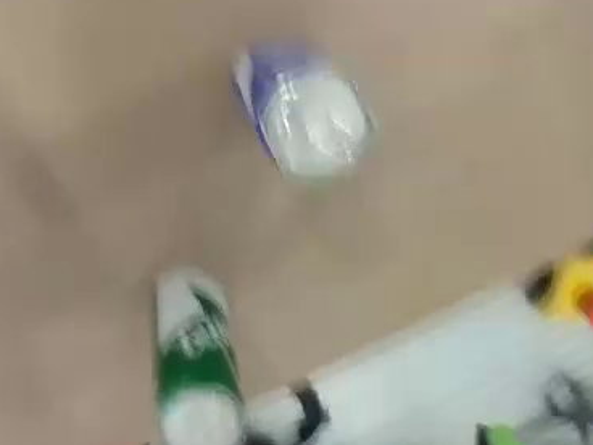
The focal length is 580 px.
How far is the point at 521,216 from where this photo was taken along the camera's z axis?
0.445 m

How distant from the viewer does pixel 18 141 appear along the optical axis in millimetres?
349

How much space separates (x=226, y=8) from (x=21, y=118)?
14.6 centimetres

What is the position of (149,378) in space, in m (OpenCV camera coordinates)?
(-0.115, 0.119, 0.432)

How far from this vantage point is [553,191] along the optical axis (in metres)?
0.441

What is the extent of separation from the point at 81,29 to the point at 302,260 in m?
0.219

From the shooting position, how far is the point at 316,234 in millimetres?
416

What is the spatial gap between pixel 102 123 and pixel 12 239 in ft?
0.341

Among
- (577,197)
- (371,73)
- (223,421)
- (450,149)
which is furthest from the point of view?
(577,197)

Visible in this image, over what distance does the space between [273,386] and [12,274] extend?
22.1 cm

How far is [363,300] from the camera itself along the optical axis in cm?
44.4

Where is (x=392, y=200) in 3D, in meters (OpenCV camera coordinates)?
(0.069, -0.016, 0.417)

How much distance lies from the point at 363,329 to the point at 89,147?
0.247 meters

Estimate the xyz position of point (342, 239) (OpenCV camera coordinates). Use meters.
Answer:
(0.033, 0.012, 0.422)

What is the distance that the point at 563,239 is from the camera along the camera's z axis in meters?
0.461

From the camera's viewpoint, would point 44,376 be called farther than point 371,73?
Yes

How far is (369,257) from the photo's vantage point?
16.98 inches

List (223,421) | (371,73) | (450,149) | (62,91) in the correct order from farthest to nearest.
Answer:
(450,149)
(371,73)
(62,91)
(223,421)

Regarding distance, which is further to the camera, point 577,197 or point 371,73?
point 577,197

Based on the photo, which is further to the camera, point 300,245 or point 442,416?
point 442,416

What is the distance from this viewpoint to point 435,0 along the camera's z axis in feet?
1.208

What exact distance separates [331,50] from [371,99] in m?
0.043

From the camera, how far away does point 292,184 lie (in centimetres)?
39.9
